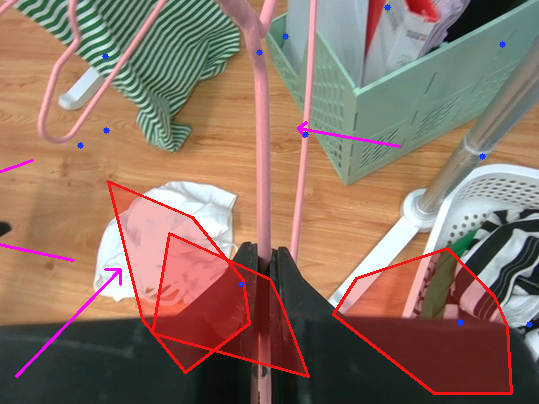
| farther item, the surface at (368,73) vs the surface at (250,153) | the surface at (250,153) |
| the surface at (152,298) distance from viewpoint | 57.8 centimeters |
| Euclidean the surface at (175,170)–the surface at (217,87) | 16.1 centimeters |
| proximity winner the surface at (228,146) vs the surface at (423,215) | the surface at (423,215) |
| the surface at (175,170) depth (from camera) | 62.3 centimeters |
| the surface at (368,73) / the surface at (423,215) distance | 22.4 centimeters |
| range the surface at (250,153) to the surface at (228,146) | 3.9 centimeters |
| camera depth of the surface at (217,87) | 64.9 centimeters |
